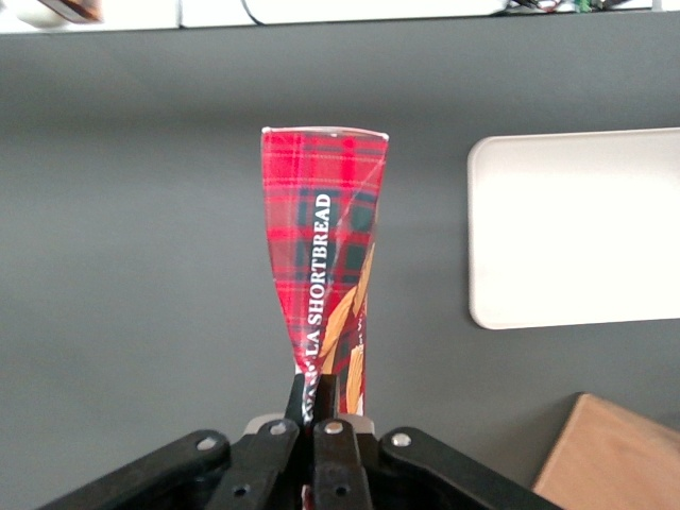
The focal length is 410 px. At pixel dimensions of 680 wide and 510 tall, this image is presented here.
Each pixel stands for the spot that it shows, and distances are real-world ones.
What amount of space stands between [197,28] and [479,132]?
394 millimetres

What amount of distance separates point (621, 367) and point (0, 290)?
891 millimetres

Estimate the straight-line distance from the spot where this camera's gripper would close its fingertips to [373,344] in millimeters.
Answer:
434

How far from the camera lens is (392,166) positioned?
0.556 meters

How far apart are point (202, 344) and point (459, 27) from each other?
0.554 m

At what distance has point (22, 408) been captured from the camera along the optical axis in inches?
23.33

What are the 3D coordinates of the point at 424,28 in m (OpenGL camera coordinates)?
(0.106, 0.303, -0.534)

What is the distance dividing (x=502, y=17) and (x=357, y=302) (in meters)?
0.551

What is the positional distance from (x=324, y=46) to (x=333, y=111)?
0.271 ft

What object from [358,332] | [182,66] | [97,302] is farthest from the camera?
[97,302]

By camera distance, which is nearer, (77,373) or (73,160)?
(73,160)

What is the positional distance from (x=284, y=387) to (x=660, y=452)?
462mm

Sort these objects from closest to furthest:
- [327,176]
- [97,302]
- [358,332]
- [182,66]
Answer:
[327,176] → [358,332] → [182,66] → [97,302]

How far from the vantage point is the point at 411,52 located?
0.538 m

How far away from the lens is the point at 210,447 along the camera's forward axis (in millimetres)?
106

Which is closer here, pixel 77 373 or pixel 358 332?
pixel 358 332

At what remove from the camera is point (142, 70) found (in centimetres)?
53.5

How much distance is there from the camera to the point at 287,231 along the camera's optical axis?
13.4 centimetres

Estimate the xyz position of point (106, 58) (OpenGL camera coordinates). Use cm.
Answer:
(-30.7, 26.2, -53.2)

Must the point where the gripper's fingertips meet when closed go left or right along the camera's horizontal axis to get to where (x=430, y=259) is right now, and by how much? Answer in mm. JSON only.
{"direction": "right", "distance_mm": 134}

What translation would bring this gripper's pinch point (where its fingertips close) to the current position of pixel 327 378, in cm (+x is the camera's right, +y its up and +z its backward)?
(0.7, 0.9, 1.4)

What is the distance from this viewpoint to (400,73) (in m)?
0.541

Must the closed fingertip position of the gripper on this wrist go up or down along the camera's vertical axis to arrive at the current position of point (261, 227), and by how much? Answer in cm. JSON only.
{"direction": "up", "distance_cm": 9.7}

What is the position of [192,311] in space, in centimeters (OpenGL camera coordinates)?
(-21.1, -7.2, -57.8)

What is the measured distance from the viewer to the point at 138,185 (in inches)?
21.79

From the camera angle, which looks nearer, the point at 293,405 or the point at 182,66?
the point at 293,405

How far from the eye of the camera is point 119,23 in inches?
20.75
